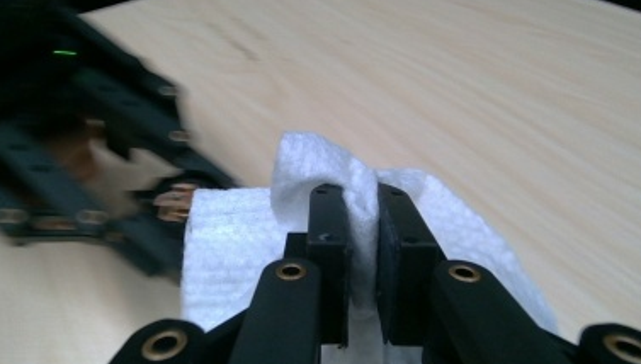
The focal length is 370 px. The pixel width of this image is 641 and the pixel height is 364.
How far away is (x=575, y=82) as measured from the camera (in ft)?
0.93

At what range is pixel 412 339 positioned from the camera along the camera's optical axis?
7.4 cm

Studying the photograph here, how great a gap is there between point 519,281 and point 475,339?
5.6cm

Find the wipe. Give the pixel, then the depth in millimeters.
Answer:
(232, 237), 96 millimeters

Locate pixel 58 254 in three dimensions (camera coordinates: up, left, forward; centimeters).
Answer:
(-3.8, 13.8, 19.3)

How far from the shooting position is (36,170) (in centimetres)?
12.4

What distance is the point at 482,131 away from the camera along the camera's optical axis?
248 millimetres

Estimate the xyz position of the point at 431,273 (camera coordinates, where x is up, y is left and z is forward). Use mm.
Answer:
(-18, -21, 72)

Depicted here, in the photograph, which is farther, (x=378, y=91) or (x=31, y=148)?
(x=378, y=91)

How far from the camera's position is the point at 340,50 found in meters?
0.33

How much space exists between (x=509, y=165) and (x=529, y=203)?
1.16 inches

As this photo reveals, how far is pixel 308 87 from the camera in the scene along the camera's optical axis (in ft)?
0.95

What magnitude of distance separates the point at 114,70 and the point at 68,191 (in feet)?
0.19

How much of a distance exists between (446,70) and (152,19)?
11.75 inches

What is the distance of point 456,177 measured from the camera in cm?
22.1

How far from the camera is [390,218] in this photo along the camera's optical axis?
0.08 metres

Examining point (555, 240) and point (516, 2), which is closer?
point (555, 240)

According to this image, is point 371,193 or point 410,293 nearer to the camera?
point 410,293
